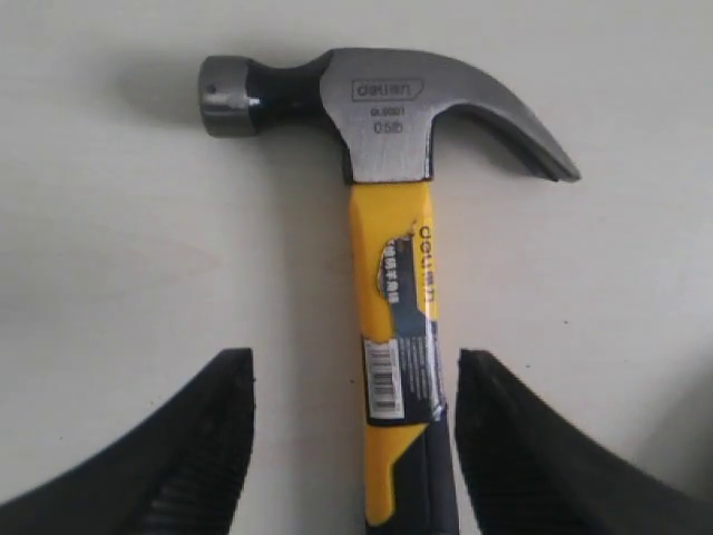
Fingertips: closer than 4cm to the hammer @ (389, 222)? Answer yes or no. no
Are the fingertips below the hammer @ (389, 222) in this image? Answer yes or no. yes
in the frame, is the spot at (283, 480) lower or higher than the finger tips lower
